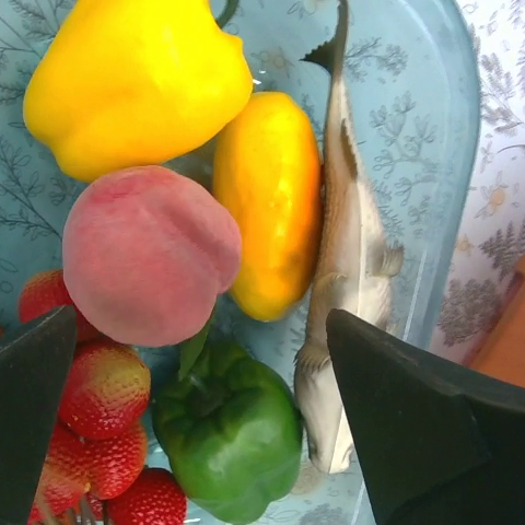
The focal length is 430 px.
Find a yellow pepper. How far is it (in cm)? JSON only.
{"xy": [139, 81], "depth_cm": 15.2}
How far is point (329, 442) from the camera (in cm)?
19.4
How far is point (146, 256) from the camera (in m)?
0.14
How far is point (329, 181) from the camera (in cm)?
19.0
